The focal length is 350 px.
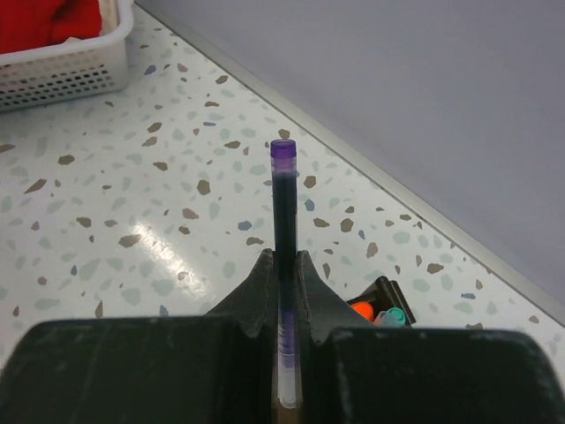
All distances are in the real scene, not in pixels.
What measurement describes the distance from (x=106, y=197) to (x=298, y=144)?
24.4 centimetres

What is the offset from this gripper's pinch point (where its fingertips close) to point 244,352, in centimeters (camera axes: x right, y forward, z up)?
(-0.4, -10.5, 0.0)

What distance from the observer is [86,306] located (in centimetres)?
35.5

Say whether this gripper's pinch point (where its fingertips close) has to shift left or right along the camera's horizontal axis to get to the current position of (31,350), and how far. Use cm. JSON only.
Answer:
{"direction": "left", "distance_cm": 2.3}

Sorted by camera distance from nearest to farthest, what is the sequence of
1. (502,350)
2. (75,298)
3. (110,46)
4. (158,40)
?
(502,350), (75,298), (110,46), (158,40)

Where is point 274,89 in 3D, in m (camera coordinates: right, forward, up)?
(-0.022, 0.495, 0.182)

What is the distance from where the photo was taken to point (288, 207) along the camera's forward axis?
0.404 ft

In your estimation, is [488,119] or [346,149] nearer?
[488,119]

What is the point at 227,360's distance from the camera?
3.9cm

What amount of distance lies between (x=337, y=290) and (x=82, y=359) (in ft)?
1.185

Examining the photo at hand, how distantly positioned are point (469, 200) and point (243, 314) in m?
0.393

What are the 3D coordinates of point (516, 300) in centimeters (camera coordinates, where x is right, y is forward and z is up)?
(25.7, 38.8, -9.4)

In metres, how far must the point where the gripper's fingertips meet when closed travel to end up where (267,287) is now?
0.049

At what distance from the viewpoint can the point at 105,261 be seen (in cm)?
37.5

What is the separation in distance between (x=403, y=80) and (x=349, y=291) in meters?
0.225

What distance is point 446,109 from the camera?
0.334 m

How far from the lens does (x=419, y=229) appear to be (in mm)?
416

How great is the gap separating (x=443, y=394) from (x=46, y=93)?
0.530 metres

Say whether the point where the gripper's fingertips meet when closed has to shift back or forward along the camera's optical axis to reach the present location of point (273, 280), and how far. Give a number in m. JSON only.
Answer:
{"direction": "back", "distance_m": 0.041}

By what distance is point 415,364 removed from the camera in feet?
0.103

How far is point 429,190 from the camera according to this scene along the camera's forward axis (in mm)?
437

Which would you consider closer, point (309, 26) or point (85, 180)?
point (309, 26)

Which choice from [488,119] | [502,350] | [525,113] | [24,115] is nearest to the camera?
[502,350]

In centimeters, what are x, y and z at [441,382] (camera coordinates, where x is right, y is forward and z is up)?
(1.3, 3.0, -1.5)

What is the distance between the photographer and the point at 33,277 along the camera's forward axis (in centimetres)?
36.2

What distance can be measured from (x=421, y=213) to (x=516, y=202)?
105 millimetres

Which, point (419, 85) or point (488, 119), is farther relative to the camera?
point (419, 85)
